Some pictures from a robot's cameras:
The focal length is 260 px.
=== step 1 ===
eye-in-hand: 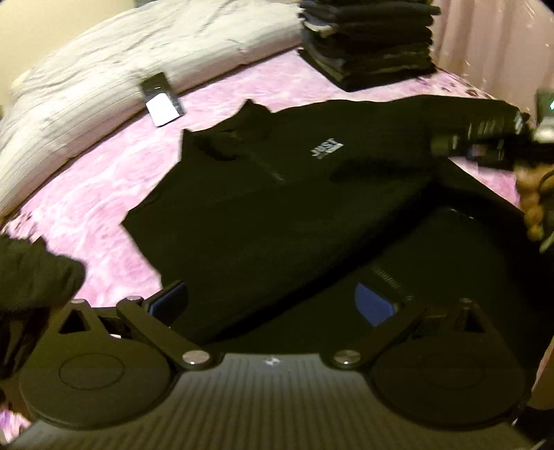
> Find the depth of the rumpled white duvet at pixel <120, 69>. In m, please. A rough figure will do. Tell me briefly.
Its depth is about 0.52 meters.
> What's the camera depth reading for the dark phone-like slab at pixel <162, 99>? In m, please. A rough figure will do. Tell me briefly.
The depth is 0.53 meters.
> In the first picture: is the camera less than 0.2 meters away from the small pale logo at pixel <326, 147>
Nope.
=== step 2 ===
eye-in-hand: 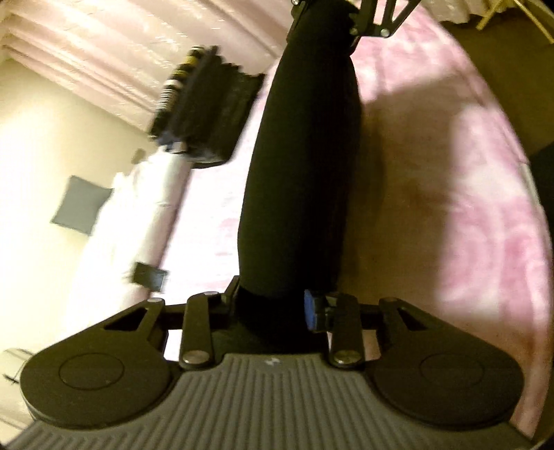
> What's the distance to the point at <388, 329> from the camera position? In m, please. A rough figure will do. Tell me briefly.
About 0.07 meters from the camera.
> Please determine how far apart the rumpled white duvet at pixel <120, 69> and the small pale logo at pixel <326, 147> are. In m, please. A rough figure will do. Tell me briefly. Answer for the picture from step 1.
Estimated: 0.60 meters.
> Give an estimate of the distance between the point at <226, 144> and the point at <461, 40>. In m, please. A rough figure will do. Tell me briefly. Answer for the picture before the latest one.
Looks like 1.24 meters.
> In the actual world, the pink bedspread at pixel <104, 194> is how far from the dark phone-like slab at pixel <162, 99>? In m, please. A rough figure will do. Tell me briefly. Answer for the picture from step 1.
roughly 0.28 meters
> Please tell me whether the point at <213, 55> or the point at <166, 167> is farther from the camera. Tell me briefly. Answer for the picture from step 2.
The point at <166, 167> sits farther back.
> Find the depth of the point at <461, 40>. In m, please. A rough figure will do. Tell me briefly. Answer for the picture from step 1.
I'd say 0.74 meters.
